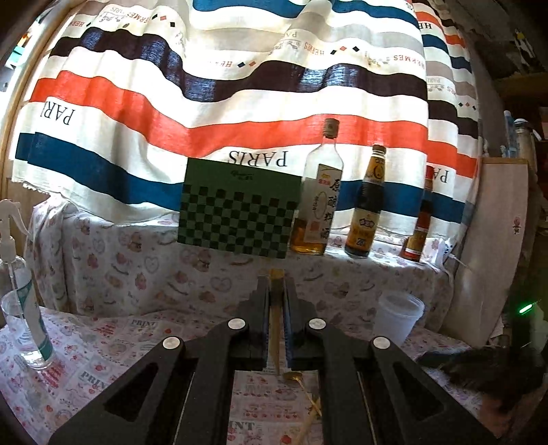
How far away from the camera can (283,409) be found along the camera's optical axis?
0.187m

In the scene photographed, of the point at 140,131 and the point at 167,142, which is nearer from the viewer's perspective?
the point at 140,131

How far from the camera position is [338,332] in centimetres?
7.0

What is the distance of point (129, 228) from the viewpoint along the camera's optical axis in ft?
1.028

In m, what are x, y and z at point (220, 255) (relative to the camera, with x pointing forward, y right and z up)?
(0.336, -0.085, -0.044)

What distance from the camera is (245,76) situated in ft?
1.128

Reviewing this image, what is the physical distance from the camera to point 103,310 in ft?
1.047

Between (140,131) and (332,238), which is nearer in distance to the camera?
(140,131)

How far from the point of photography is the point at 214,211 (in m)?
0.302

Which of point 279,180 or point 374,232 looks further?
point 374,232

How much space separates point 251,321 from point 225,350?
0.022 m

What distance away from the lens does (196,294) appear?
34.2 cm

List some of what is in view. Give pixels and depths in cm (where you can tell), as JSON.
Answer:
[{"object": "spray bottle", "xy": [20, 301]}, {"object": "small gold spoon", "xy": [293, 376], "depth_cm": 24.7}, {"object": "green checkered box", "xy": [239, 212], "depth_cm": 30.7}, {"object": "thin wooden chopstick", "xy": [275, 301], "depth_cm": 10.5}, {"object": "table", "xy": [102, 348]}]

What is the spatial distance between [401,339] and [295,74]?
0.555m

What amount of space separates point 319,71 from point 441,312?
71.8 centimetres

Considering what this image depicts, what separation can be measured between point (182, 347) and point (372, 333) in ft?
1.318

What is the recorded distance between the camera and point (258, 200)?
0.307 meters

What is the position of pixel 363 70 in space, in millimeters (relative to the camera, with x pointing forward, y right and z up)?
(340, 205, 356)
